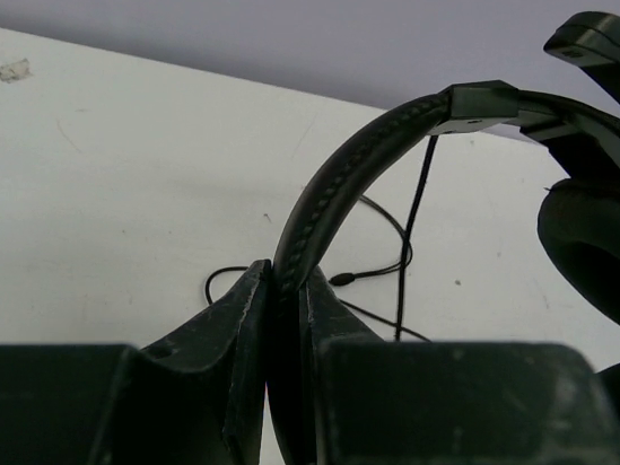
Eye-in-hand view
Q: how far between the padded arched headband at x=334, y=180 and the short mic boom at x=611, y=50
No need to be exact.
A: 88 millimeters.
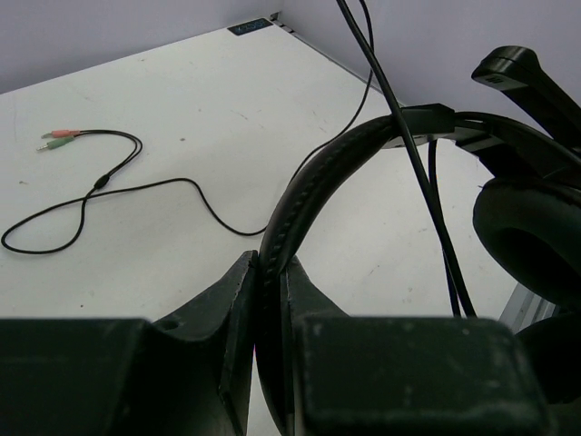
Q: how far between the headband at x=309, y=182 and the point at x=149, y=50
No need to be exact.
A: 637 millimeters.
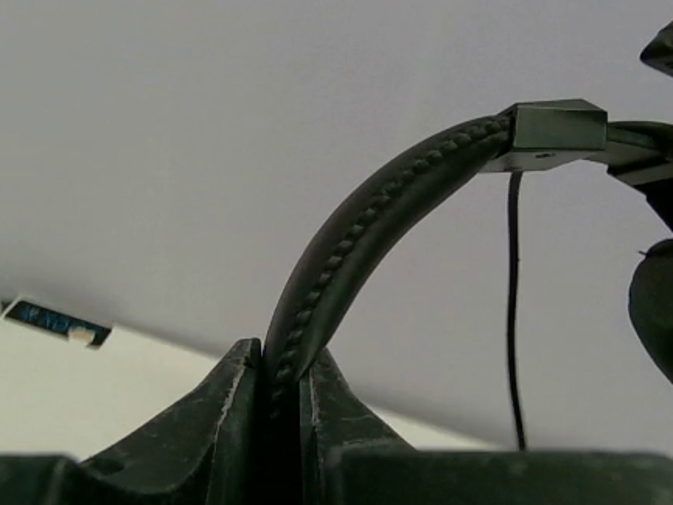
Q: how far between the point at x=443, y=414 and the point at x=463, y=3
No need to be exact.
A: 401 millimeters.
